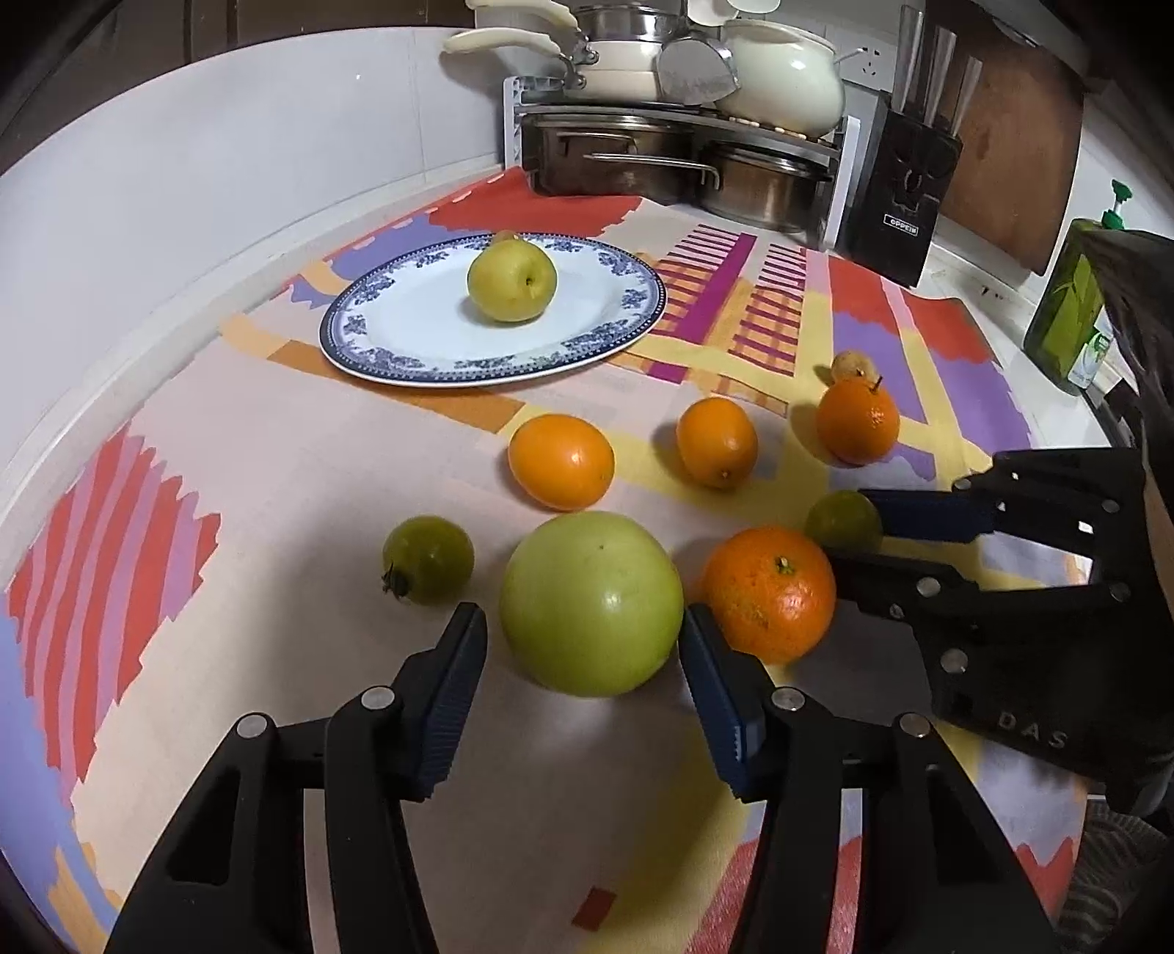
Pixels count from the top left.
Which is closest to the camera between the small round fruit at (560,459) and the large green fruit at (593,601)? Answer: the large green fruit
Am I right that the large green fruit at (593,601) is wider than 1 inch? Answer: yes
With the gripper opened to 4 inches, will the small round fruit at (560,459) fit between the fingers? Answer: yes
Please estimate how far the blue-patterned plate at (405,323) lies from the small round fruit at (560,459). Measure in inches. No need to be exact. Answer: roughly 7 inches
